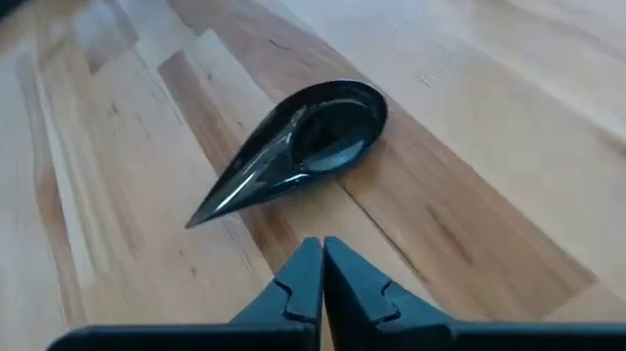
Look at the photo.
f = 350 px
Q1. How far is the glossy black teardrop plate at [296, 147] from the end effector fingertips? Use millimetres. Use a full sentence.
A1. The distance separating the glossy black teardrop plate from the fingertips is 58 mm.

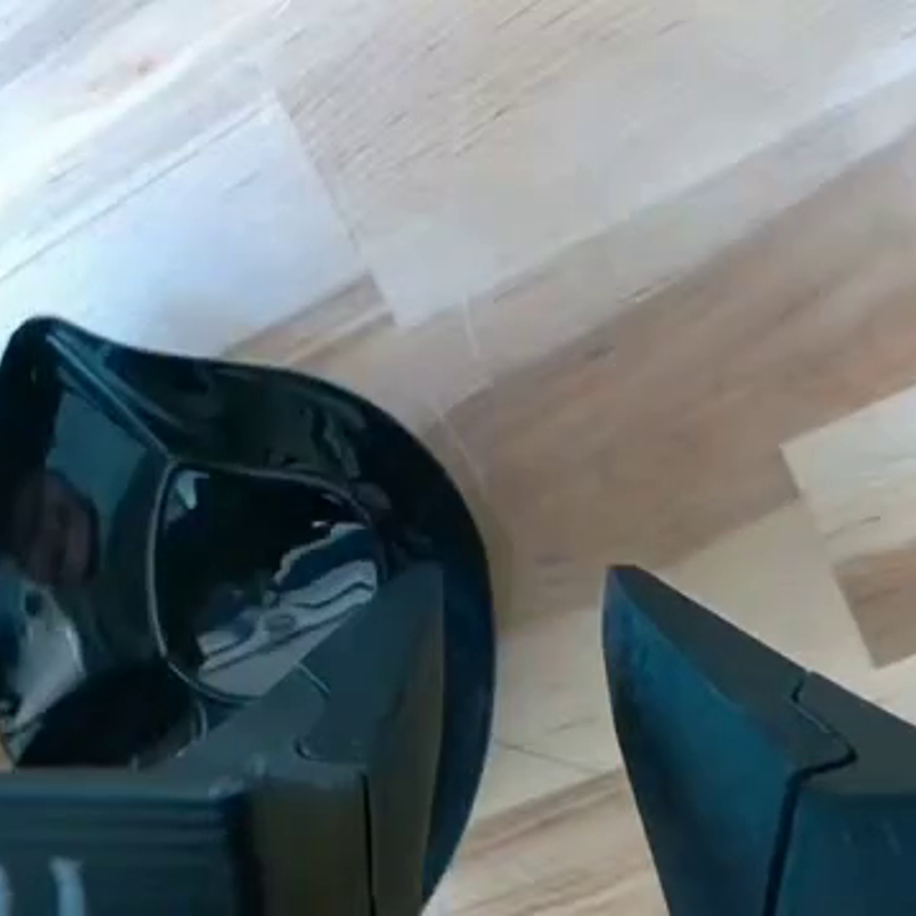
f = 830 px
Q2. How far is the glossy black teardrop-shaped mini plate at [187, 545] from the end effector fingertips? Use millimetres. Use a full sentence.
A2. The distance separating the glossy black teardrop-shaped mini plate at [187, 545] from the fingertips is 54 mm.

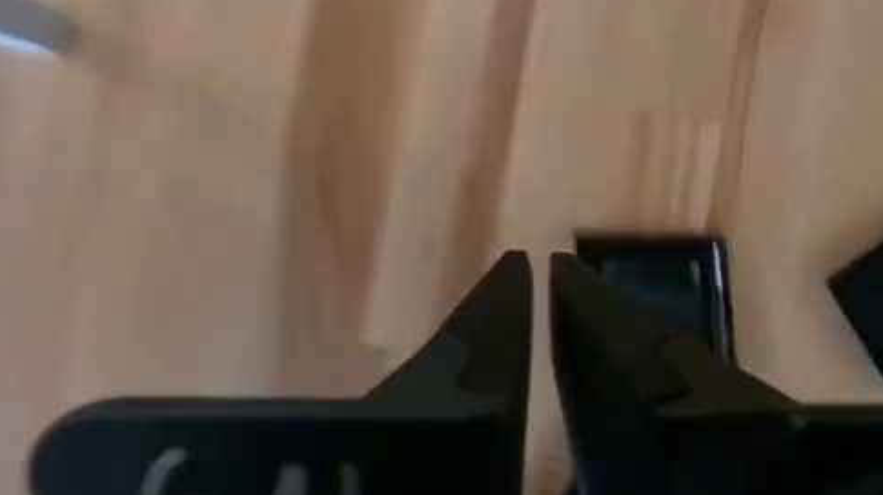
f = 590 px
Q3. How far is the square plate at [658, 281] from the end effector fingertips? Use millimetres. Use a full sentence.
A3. The distance separating the square plate at [658, 281] from the fingertips is 136 mm.

